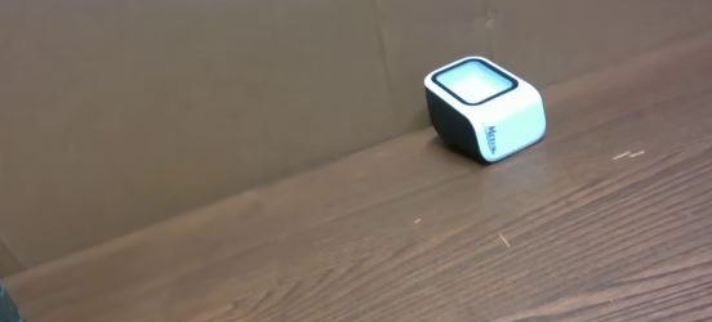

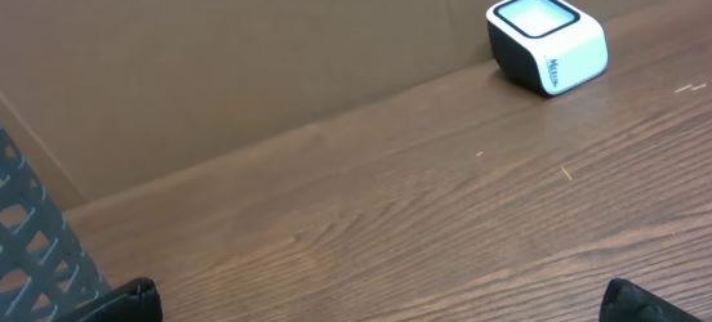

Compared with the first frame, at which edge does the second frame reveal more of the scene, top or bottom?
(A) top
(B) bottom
B
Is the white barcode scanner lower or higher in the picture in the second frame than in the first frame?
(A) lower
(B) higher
B
